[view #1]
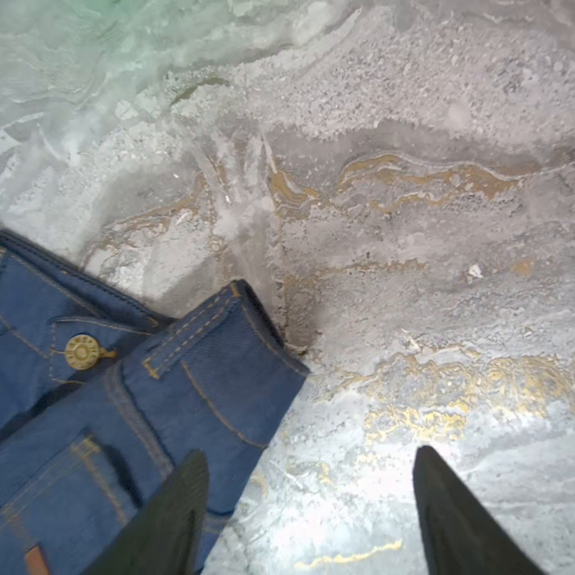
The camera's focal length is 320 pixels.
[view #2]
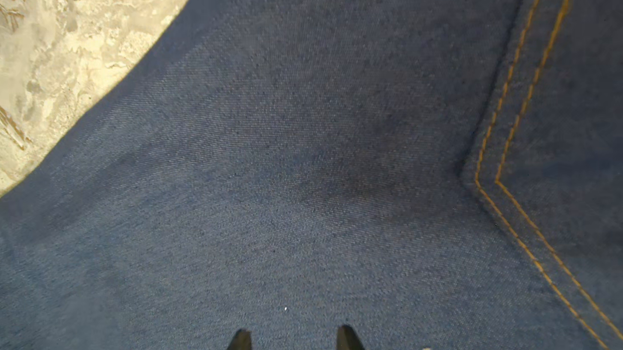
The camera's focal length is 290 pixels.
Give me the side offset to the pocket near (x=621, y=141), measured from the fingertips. right: 99 mm
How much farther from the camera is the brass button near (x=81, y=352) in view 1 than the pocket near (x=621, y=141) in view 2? 112 mm
